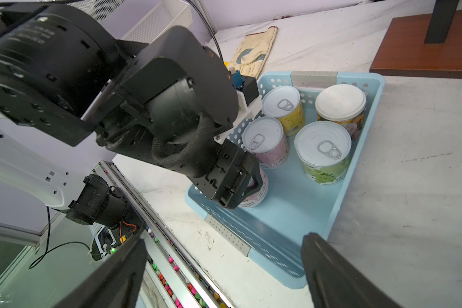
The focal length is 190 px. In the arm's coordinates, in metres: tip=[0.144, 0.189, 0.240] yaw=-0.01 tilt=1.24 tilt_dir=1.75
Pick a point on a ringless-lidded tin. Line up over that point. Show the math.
Ringless-lidded tin: pixel (341, 103)
Where the gripper would land: (287, 280)
Error right in the picture ≈ 0.124 m
Error up in the picture ≈ 0.201 m
Picture right, in the arm's axes = (cos(yaw), sin(yaw)) = (cos(-0.01), sin(-0.01)) = (1.000, -0.010)
Picture up, in the arm's axes = (-sin(yaw), cos(yaw)) = (0.010, 1.000)
Move = error right · picture right + error up · picture up = 0.124 · (1.000, -0.010) + 0.201 · (0.010, 1.000) = (0.126, 0.200) m
Target = tip + move = (0.144, 0.189) + (0.126, 0.200) = (0.270, 0.389) m
Distance to move = √(0.126² + 0.200²) = 0.236 m
Lined up to begin with (within 0.02 m)? 0.236 ≥ 0.02, so no
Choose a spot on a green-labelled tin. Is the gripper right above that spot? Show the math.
Green-labelled tin: pixel (322, 152)
Where the gripper would land: (287, 280)
Error right in the picture ≈ 0.077 m
Error up in the picture ≈ 0.141 m
Picture right, in the arm's axes = (cos(yaw), sin(yaw)) = (cos(-0.01), sin(-0.01)) = (1.000, -0.010)
Picture up, in the arm's axes = (-sin(yaw), cos(yaw)) = (0.010, 1.000)
Move = error right · picture right + error up · picture up = 0.077 · (1.000, -0.010) + 0.141 · (0.010, 1.000) = (0.078, 0.140) m
Target = tip + move = (0.144, 0.189) + (0.078, 0.140) = (0.222, 0.329) m
Distance to move = √(0.078² + 0.140²) = 0.160 m
Lined up (within 0.02 m)? 0.160 ≥ 0.02, so no
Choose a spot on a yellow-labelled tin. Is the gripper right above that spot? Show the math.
Yellow-labelled tin: pixel (283, 109)
Where the gripper would land: (287, 280)
Error right in the picture ≈ 0.043 m (measured in the arm's xy plane; from this camera angle, the point appears left of the landing spot)
Error up in the picture ≈ 0.243 m
Picture right, in the arm's axes = (cos(yaw), sin(yaw)) = (cos(-0.01), sin(-0.01)) = (1.000, -0.010)
Picture up, in the arm's axes = (-sin(yaw), cos(yaw)) = (0.010, 1.000)
Move = error right · picture right + error up · picture up = 0.043 · (1.000, -0.010) + 0.243 · (0.010, 1.000) = (0.045, 0.243) m
Target = tip + move = (0.144, 0.189) + (0.045, 0.243) = (0.189, 0.432) m
Distance to move = √(0.045² + 0.243²) = 0.247 m
Lined up (within 0.02 m)? 0.247 ≥ 0.02, so no
